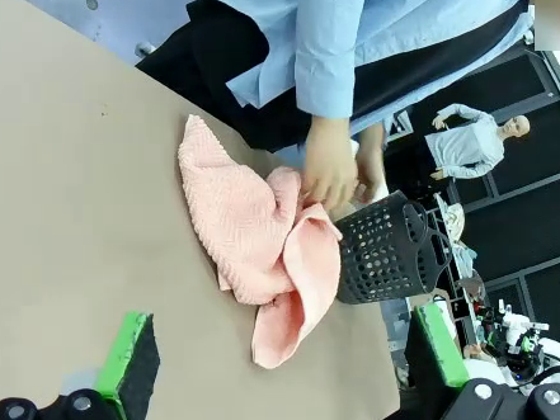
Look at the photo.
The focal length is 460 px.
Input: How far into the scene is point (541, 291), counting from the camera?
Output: 4205 millimeters
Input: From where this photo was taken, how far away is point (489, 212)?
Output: 4763 millimeters
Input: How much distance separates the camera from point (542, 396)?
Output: 92 millimeters
